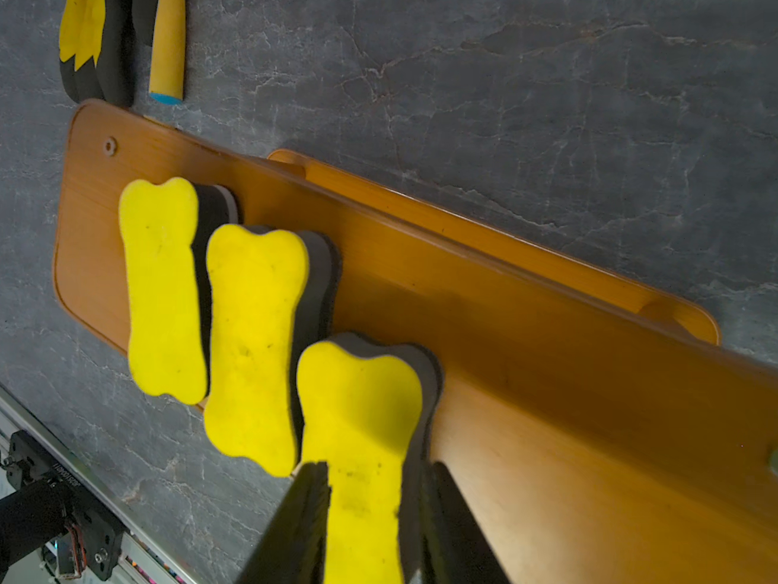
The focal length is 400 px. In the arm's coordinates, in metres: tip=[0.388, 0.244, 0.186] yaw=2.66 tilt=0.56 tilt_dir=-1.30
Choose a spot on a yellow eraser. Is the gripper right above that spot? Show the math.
Yellow eraser: at (268, 269)
Where the gripper would land: (390, 459)
Gap right in the image ≈ -0.039 m
Gap up in the image ≈ 0.046 m
Image right, in the arm's axes = (cos(yaw), sin(yaw)) = (cos(2.66), sin(2.66)) = (-0.886, 0.463)
Image up, in the arm's axes = (-sin(yaw), cos(yaw)) = (-0.463, -0.886)
Move = gap right × image right + gap up × image up = -0.039 × (-0.886, 0.463) + 0.046 × (-0.463, -0.886) = (0.013, -0.059) m
New position = tip + move = (0.388, 0.244) + (0.013, -0.059) = (0.401, 0.185) m
Distance to move = √(0.013² + (-0.059)²) = 0.060 m
Lined up (within 0.02 m)? 0.060 ≥ 0.02, so no
